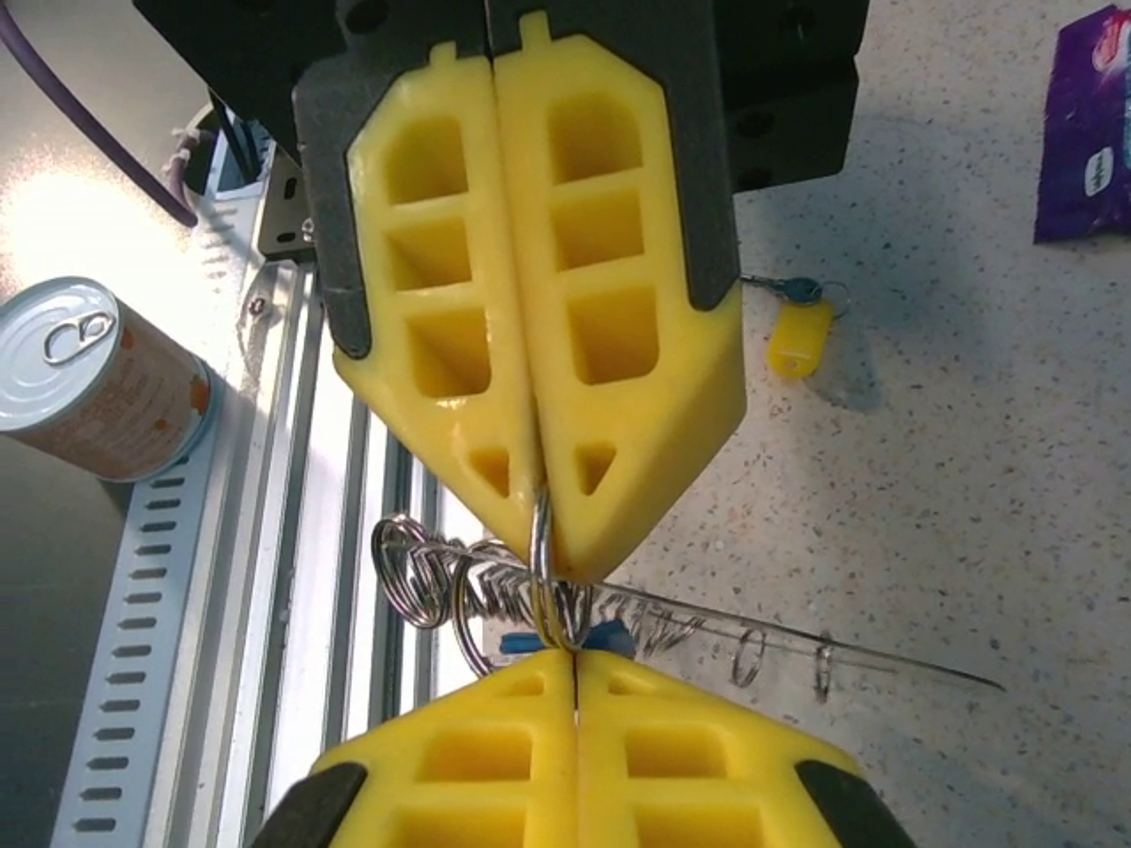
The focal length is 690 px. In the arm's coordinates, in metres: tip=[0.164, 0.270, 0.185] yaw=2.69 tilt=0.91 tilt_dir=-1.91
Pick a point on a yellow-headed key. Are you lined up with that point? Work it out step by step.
Yellow-headed key: at (799, 334)
Spot straight below the gripper: (645, 730)
Error right in the image ≈ 0.074 m
Error up in the image ≈ 0.155 m
Image right, in the arm's axes = (cos(yaw), sin(yaw)) = (cos(2.69), sin(2.69)) = (-0.900, 0.436)
Image up, in the arm's axes = (-sin(yaw), cos(yaw)) = (-0.436, -0.900)
Move = error right * image right + error up * image up = 0.074 * (-0.900, 0.436) + 0.155 * (-0.436, -0.900) = (-0.134, -0.107) m
Goal = tip + move = (0.164, 0.270) + (-0.134, -0.107) = (0.030, 0.163) m
Length of the move = sqrt((-0.134)^2 + (-0.107)^2) = 0.171 m
Lined up (within 0.02 m)? 0.171 >= 0.02, so no
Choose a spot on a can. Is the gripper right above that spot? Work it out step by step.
Can: at (98, 380)
Spot straight below the gripper: (645, 730)
Error right in the image ≈ -0.212 m
Error up in the image ≈ 0.130 m
Image right, in the arm's axes = (cos(yaw), sin(yaw)) = (cos(2.69), sin(2.69)) = (-0.900, 0.436)
Image up, in the arm's axes = (-sin(yaw), cos(yaw)) = (-0.436, -0.900)
Move = error right * image right + error up * image up = -0.212 * (-0.900, 0.436) + 0.130 * (-0.436, -0.900) = (0.134, -0.209) m
Goal = tip + move = (0.164, 0.270) + (0.134, -0.209) = (0.298, 0.061) m
Length of the move = sqrt(0.134^2 + (-0.209)^2) = 0.248 m
Lined up (within 0.02 m)? 0.248 >= 0.02, so no
